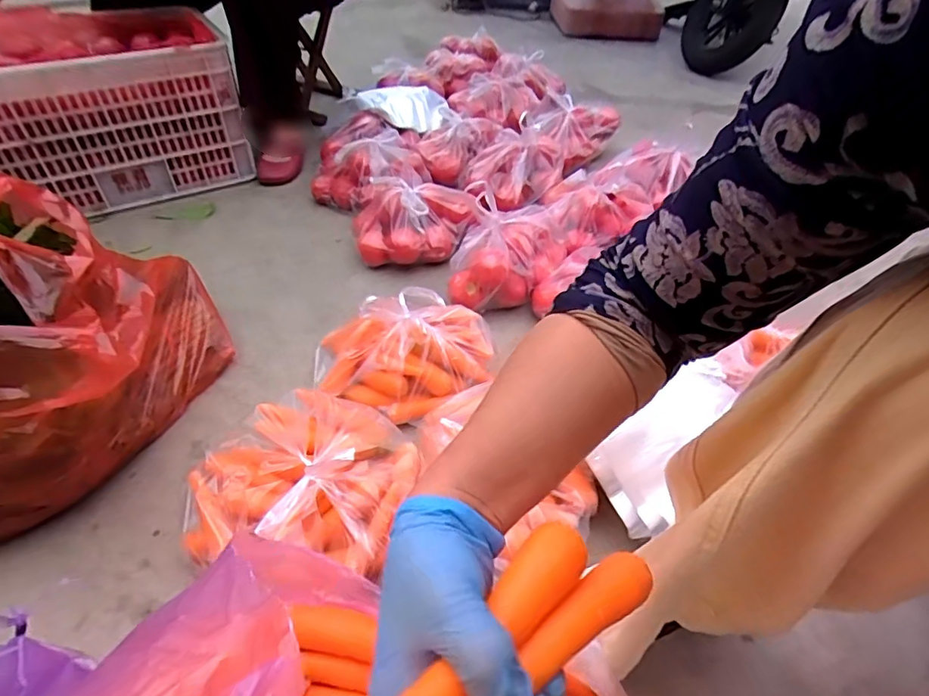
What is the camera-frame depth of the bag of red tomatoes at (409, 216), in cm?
103.4
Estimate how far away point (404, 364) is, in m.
0.709
